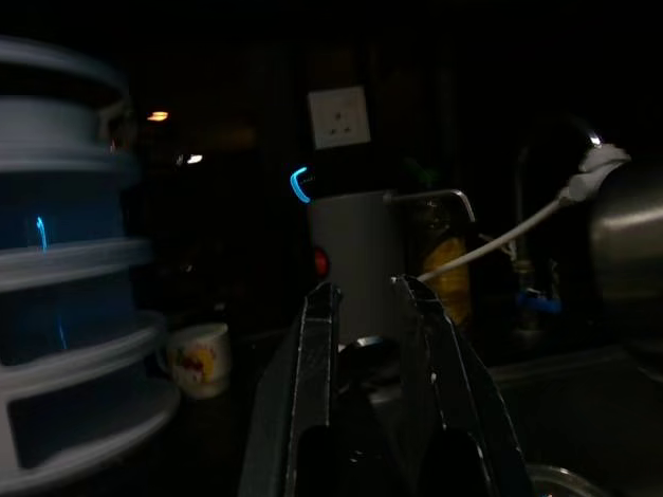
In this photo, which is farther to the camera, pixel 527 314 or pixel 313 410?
pixel 527 314

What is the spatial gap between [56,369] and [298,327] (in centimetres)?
39.4

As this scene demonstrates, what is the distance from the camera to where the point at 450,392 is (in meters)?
0.07

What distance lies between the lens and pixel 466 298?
605 millimetres

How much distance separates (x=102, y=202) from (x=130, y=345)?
0.685ft

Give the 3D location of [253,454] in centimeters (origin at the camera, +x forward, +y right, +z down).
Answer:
(6.4, -1.2, 3.1)

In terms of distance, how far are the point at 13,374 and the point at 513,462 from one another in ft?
1.43

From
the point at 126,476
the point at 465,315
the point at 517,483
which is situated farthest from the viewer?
the point at 465,315

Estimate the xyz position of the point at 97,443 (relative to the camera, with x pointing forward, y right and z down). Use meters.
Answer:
(0.410, -0.222, 0.186)

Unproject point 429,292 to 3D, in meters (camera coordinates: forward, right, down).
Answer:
(0.095, 0.022, 0.010)

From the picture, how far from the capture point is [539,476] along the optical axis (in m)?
0.51

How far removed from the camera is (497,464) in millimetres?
62

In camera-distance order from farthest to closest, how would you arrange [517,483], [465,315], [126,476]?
[465,315] > [126,476] > [517,483]

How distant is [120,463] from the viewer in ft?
1.30

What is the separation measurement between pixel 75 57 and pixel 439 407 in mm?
510

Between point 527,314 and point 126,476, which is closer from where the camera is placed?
point 126,476

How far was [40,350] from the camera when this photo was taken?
1.322 feet

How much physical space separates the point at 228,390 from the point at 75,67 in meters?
0.41

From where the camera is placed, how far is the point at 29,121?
0.41 m

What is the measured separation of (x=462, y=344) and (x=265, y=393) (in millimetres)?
37

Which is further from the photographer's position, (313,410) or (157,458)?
(157,458)

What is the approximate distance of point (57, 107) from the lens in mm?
427

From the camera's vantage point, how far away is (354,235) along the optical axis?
516 millimetres
